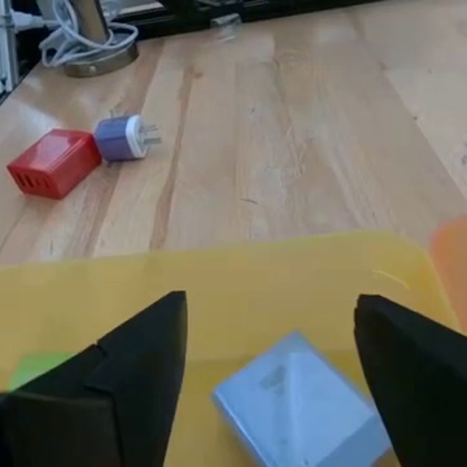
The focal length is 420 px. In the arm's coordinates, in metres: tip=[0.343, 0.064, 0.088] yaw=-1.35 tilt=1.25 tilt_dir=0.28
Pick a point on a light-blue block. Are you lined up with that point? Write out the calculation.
Light-blue block: at (299, 402)
Spot straight below the gripper: (293, 425)
Error right in the image ≈ 0.003 m
Error up in the image ≈ 0.009 m
Image right, in the arm's axes = (cos(yaw), sin(yaw)) = (cos(-1.35), sin(-1.35)) = (0.219, -0.976)
Image up, in the arm's axes = (-sin(yaw), cos(yaw)) = (0.976, 0.219)
Move = error right * image right + error up * image up = 0.003 * (0.219, -0.976) + 0.009 * (0.976, 0.219) = (0.009, -0.001) m
Target = tip + move = (0.343, 0.064) + (0.009, -0.001) = (0.352, 0.063) m
Distance to move = sqrt(0.009^2 + (-0.001)^2) = 0.009 m
Lined up (within 0.02 m)? 0.009 < 0.02, so yes
